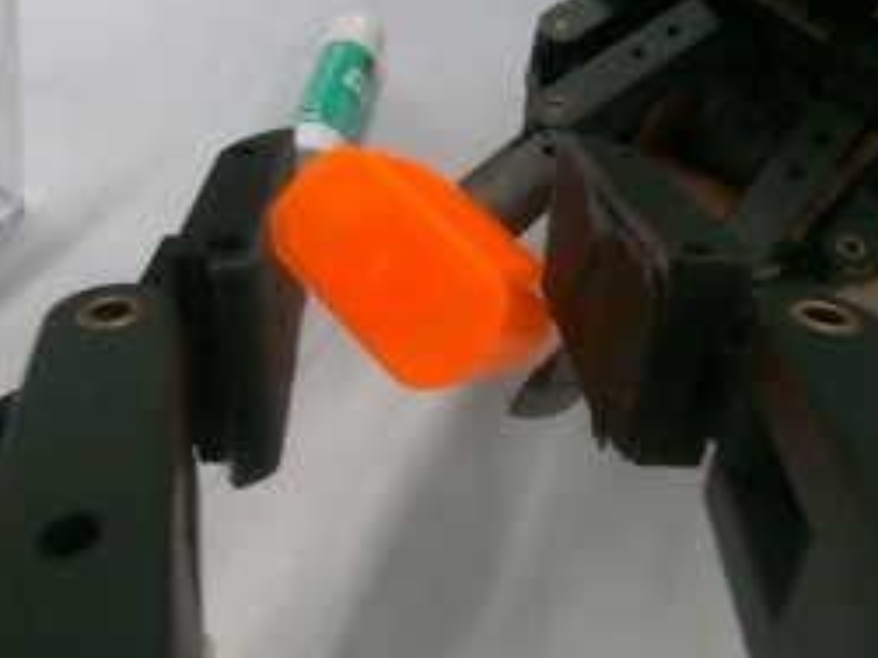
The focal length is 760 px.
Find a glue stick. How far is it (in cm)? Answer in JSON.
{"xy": [334, 103], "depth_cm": 27.0}
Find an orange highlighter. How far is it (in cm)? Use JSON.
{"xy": [386, 243], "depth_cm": 9.7}
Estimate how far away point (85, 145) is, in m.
0.258
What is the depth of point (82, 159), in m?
0.252
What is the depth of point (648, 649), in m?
0.199
